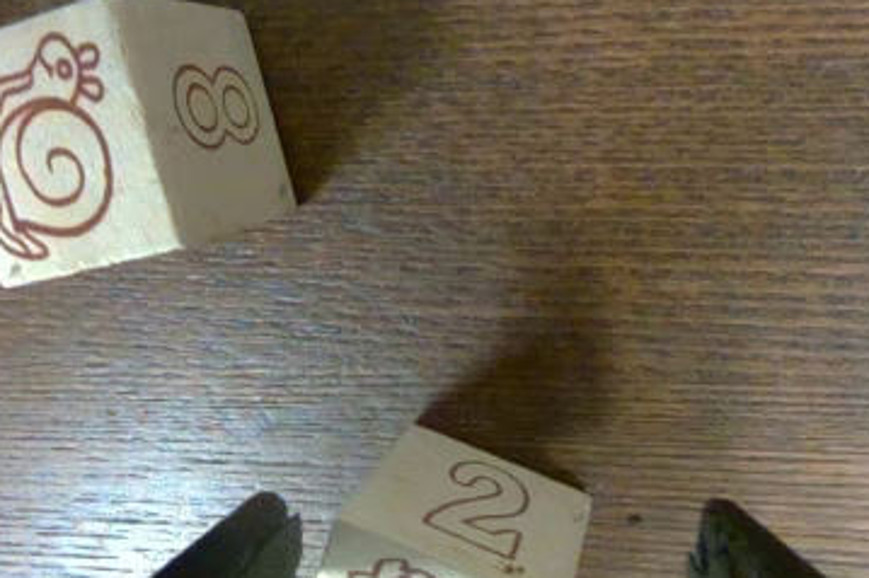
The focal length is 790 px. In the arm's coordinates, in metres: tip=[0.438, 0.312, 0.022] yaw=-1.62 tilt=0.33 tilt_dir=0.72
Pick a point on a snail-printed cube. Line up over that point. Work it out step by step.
Snail-printed cube: pixel (105, 105)
Spot straight below the gripper: (495, 521)
Gap right in the image ≈ -0.045 m
Gap up in the image ≈ 0.052 m
Image right, in the arm's axes = (cos(yaw), sin(yaw)) = (cos(-1.62), sin(-1.62)) = (-0.049, -0.999)
Image up, in the arm's axes = (-sin(yaw), cos(yaw)) = (0.999, -0.049)
Move = gap right · image right + gap up · image up = -0.045 · (-0.049, -0.999) + 0.052 · (0.999, -0.049) = (0.054, 0.042) m
Target = tip + move = (0.438, 0.312) + (0.054, 0.042) = (0.492, 0.354) m
Length of the move = √(0.054² + 0.042²) = 0.068 m
Lined up already (within 0.02 m)? 0.068 ≥ 0.02, so no
